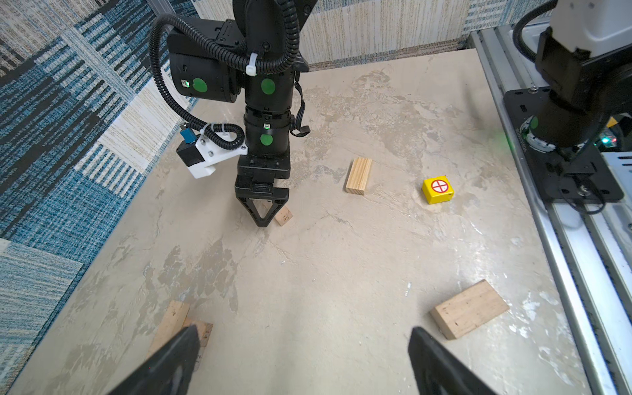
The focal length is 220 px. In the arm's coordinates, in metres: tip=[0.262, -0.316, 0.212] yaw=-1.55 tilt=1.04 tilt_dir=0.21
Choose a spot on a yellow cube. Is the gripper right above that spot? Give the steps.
Yellow cube: pixel (437, 190)
Spot straight below the gripper: (354, 327)
Error right in the image ≈ 0.132 m
Error up in the image ≈ 0.149 m
Image right, in the arm's axes = (cos(yaw), sin(yaw)) = (cos(-1.55), sin(-1.55)) = (0.021, -1.000)
Image up, in the arm's axes = (-sin(yaw), cos(yaw)) = (1.000, 0.021)
Move = error right × image right + error up × image up = 0.132 × (0.021, -1.000) + 0.149 × (1.000, 0.021) = (0.152, -0.129) m
Target = tip + move = (0.262, -0.316) + (0.152, -0.129) = (0.414, -0.445) m
Length of the move = √(0.152² + (-0.129)²) = 0.199 m
Lined up (within 0.02 m)? 0.199 ≥ 0.02, so no
